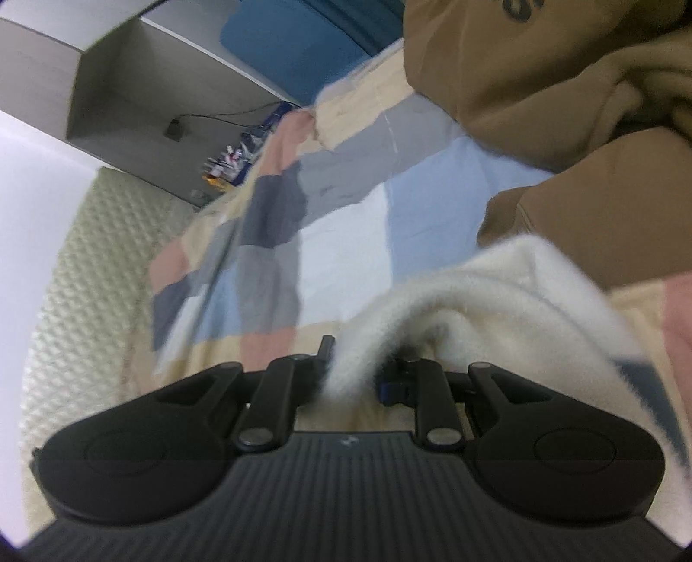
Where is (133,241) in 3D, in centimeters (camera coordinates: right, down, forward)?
(-78.2, -9.9, 96.6)

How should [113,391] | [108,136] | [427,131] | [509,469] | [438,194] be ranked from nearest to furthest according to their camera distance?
1. [509,469]
2. [438,194]
3. [427,131]
4. [113,391]
5. [108,136]

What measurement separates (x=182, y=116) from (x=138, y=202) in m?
0.539

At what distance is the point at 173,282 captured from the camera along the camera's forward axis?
765mm

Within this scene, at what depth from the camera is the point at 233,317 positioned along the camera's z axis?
1.891ft

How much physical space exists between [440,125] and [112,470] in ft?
1.343

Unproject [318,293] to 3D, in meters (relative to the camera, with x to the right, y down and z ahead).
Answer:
(-0.042, 0.032, 0.414)

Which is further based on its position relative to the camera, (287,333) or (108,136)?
(108,136)

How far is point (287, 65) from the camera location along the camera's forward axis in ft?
3.692

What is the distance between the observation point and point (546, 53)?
17.0 centimetres

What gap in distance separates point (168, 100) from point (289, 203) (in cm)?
116.4

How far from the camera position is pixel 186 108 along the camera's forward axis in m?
1.242

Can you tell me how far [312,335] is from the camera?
0.373 metres

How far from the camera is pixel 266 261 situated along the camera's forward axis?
579 mm

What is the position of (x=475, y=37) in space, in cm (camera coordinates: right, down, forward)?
(11.2, -21.0, 22.0)

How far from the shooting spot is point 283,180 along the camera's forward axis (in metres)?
0.623

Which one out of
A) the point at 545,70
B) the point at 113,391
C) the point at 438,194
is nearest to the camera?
the point at 545,70

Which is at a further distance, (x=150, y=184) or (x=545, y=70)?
(x=150, y=184)

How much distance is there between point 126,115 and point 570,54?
1619 mm

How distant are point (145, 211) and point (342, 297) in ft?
3.436

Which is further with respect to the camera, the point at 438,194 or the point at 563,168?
the point at 438,194

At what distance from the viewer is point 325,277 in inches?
16.63

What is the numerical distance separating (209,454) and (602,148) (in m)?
0.249
